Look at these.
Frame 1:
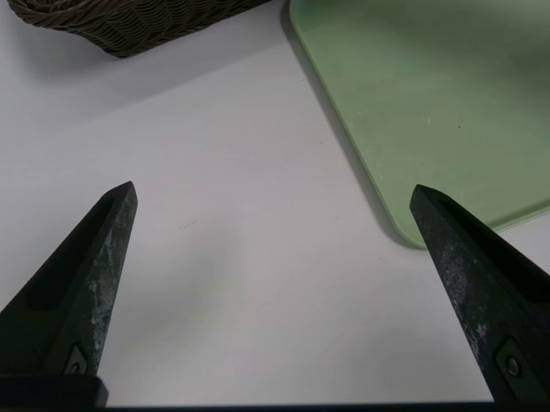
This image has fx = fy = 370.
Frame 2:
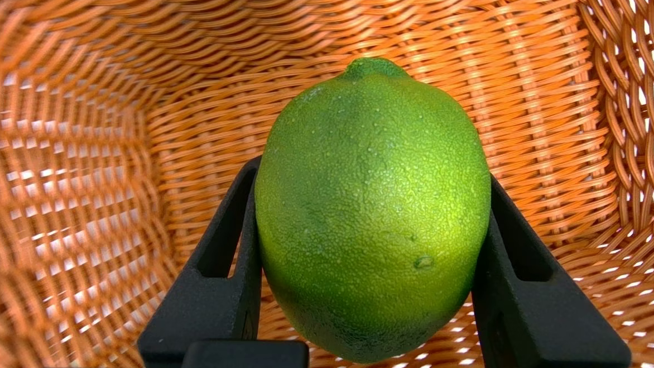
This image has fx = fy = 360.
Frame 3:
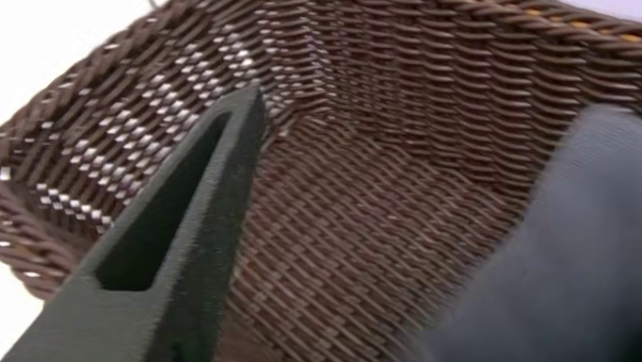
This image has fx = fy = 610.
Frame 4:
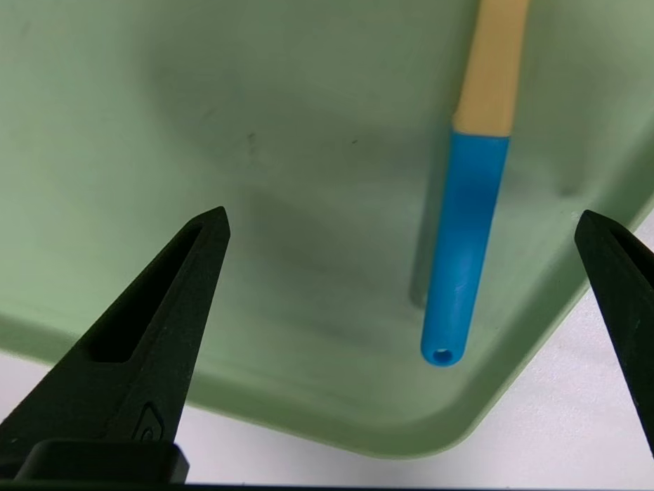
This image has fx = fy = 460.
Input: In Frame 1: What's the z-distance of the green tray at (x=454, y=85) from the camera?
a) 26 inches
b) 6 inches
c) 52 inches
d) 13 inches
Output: d
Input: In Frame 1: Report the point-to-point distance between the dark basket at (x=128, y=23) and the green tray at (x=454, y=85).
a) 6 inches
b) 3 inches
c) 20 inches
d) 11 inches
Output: d
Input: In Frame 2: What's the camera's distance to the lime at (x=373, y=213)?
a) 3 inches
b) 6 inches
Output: a
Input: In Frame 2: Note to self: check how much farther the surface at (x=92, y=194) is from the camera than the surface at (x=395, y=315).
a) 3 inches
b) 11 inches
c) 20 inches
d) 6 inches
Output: a
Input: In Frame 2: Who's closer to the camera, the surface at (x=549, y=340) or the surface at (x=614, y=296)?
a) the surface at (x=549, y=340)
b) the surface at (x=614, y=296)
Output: a
